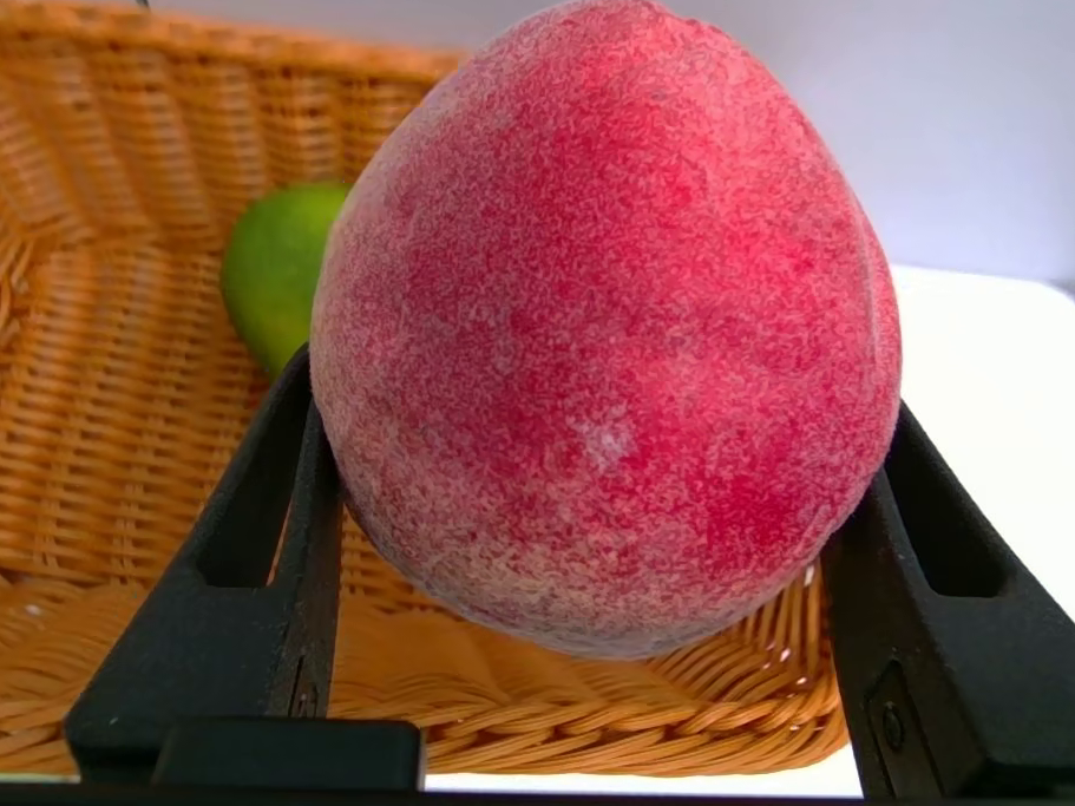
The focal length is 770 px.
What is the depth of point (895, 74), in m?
0.237
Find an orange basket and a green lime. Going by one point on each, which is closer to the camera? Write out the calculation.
Orange basket: pixel (15, 149), depth ~ 24.0 cm
Green lime: pixel (273, 259), depth ~ 21.0 cm
Compare the depths: 21.0 < 24.0
Answer: green lime
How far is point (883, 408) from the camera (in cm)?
8.3
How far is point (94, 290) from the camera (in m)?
0.267
